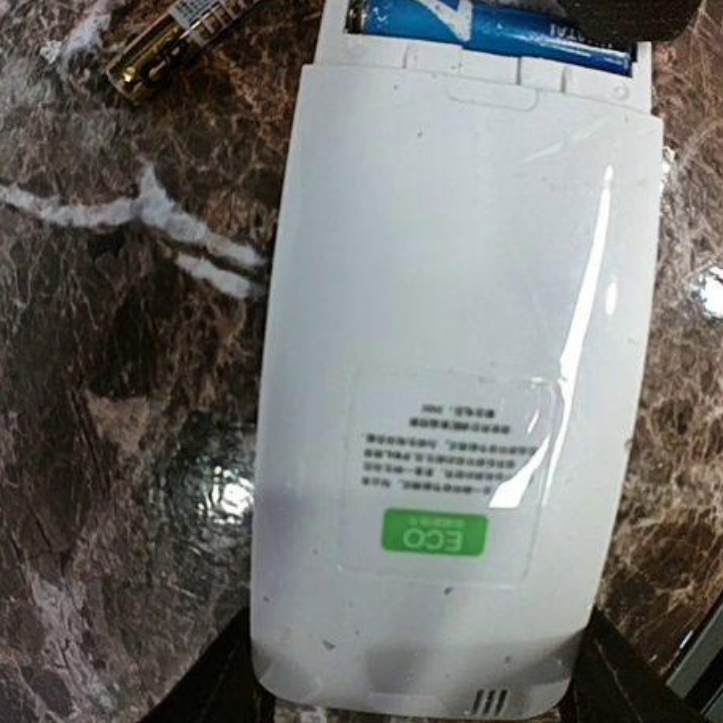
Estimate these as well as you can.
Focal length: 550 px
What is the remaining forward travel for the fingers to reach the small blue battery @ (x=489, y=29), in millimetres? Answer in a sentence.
Along where the gripper points, the separation between its tips and the small blue battery @ (x=489, y=29) is 21 millimetres.
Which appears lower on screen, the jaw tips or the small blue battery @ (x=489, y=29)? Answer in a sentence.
The jaw tips are lower in the shot.
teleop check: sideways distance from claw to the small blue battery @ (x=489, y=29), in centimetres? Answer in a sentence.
The left/right gap between the gripper fingers and the small blue battery @ (x=489, y=29) measures 1.0 centimetres to the right.
